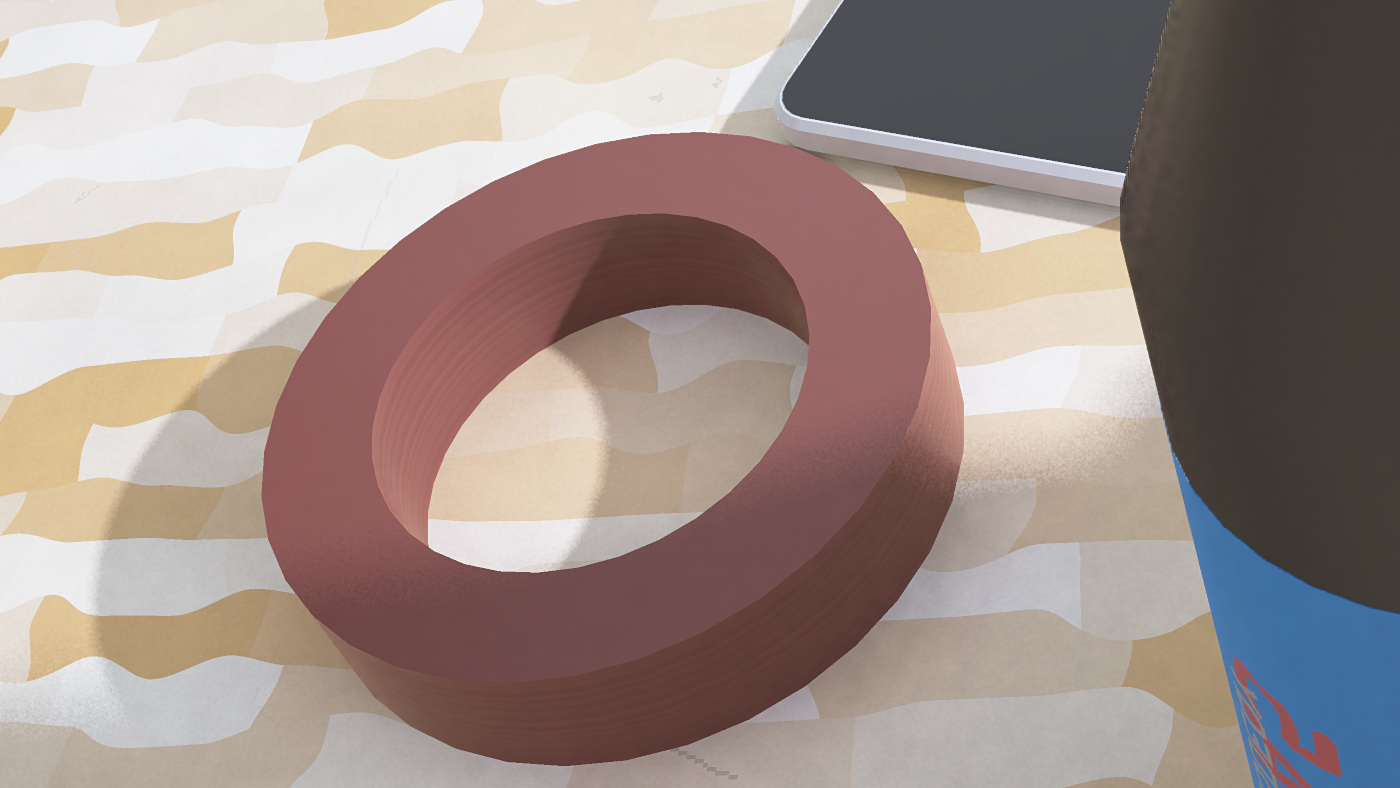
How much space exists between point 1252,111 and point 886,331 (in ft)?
0.62

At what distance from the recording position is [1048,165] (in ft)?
1.29

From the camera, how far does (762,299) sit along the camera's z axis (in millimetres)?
395

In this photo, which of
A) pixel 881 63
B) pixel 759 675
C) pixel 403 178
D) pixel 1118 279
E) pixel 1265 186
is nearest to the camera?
pixel 1265 186

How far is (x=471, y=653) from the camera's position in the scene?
33.9 centimetres

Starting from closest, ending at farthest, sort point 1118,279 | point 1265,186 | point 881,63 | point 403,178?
point 1265,186 → point 1118,279 → point 881,63 → point 403,178

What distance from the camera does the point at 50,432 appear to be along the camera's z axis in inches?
17.33

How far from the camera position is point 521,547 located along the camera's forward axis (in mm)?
383

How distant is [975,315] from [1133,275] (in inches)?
7.62

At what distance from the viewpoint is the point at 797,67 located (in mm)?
429

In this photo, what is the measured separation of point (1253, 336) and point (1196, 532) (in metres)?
0.04

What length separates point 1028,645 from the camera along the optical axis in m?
0.34

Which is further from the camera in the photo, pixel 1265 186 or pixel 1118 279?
pixel 1118 279

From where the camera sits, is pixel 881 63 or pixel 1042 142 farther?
pixel 881 63

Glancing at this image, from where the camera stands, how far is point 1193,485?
0.20 meters

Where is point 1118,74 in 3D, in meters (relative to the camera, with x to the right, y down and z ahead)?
(0.074, -0.057, 0.401)

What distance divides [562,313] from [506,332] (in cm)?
1.1

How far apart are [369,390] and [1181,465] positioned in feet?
0.67

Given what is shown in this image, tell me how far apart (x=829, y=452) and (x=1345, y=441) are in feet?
0.56

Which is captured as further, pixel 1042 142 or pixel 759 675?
pixel 1042 142

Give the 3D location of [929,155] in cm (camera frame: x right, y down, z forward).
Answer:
(4.1, -4.3, 40.5)

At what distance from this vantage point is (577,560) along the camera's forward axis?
14.85 inches

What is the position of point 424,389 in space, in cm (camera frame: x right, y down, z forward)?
(-4.8, -0.1, 39.5)
